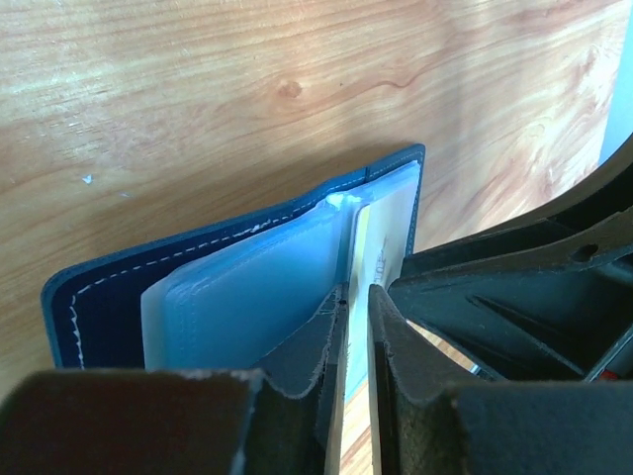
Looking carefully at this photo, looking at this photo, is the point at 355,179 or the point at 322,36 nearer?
the point at 322,36

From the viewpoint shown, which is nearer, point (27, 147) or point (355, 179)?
point (27, 147)

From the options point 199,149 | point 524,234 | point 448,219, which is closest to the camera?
point 199,149

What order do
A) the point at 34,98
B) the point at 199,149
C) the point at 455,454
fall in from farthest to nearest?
the point at 199,149
the point at 34,98
the point at 455,454

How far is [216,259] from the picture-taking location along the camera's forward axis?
11.7 centimetres

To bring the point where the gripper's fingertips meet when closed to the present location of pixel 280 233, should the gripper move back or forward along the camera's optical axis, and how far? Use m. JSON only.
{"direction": "back", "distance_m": 0.018}

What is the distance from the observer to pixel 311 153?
0.495 feet

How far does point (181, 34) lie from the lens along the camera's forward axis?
10.9cm

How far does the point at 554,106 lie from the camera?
0.300m

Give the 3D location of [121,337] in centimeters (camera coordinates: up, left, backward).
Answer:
(-2.5, 4.8, -11.1)

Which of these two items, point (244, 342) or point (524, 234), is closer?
point (244, 342)

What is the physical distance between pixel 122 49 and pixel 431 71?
0.130 metres

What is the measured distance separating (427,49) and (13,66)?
146 mm

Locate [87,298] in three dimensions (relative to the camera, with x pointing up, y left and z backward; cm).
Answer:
(-1.4, 5.4, -10.7)

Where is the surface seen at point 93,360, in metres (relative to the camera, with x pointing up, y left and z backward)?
(-0.030, 0.054, -0.109)

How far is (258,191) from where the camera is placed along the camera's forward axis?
0.140 metres

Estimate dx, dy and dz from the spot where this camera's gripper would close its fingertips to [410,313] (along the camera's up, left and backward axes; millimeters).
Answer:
(-13, -25, -27)

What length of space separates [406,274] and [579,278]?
69 mm

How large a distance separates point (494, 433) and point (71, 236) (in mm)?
105

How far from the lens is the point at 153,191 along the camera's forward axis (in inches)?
4.61

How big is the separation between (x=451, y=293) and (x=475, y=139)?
0.109 metres

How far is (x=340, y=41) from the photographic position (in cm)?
14.5

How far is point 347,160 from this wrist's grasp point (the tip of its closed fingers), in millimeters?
51

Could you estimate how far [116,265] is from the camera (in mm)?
111

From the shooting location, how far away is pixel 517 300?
15.2 cm

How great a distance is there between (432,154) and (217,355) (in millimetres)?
140

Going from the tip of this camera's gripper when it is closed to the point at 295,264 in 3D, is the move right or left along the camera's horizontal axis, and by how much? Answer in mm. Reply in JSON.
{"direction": "left", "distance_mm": 21}
